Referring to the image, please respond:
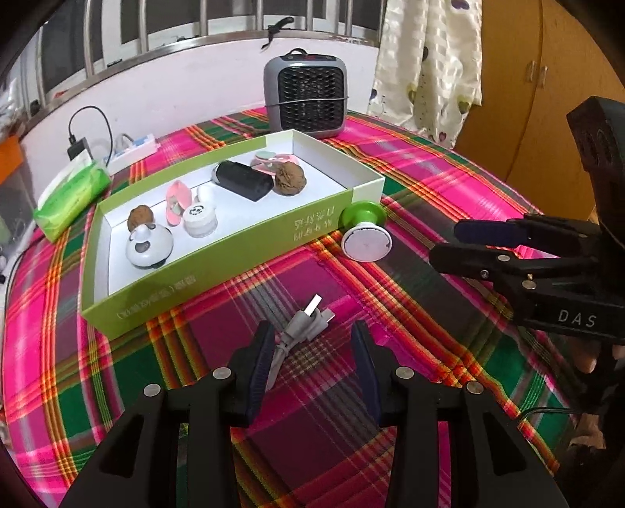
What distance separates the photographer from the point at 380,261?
171 mm

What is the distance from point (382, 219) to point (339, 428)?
0.14 meters

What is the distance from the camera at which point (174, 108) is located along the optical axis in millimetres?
395

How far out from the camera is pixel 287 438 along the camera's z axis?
95mm

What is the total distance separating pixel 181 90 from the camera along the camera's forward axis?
37.5 cm

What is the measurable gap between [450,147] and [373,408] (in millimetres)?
914

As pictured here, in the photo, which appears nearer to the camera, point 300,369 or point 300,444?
point 300,444

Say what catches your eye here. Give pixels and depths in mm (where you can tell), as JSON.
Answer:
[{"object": "box", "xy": [219, 269], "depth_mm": 142}, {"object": "grey cable", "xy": [302, 332]}, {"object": "desk", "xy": [449, 187], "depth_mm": 251}]

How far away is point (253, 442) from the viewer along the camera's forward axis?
9.3 centimetres

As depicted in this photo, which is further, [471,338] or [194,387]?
[471,338]

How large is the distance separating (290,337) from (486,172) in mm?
408

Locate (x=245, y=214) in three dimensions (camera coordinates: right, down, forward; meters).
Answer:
(-0.059, -0.045, 0.201)

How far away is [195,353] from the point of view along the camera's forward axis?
0.400 ft

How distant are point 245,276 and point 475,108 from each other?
1.04 meters

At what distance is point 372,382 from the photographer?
0.08 metres

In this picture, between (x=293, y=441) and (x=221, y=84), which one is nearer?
(x=293, y=441)

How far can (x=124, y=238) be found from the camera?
181mm

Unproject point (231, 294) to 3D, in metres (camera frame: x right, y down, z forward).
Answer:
(-0.053, 0.018, 0.149)
